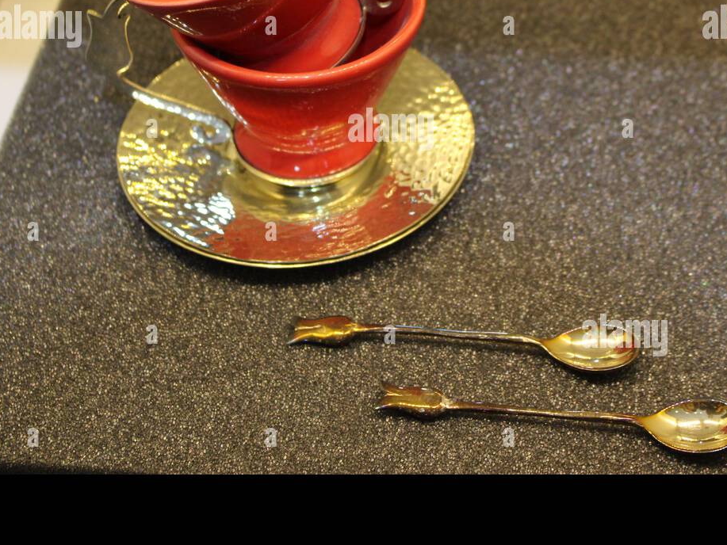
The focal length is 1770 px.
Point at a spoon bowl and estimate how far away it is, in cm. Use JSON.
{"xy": [592, 348], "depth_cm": 58.4}
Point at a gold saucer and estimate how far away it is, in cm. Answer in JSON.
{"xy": [295, 213], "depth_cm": 61.0}
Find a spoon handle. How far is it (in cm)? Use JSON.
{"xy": [353, 329], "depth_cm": 59.0}
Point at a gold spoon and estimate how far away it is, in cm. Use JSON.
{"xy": [661, 425], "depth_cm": 56.4}
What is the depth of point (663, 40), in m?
0.70
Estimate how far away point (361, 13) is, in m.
0.59
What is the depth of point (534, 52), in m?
0.70
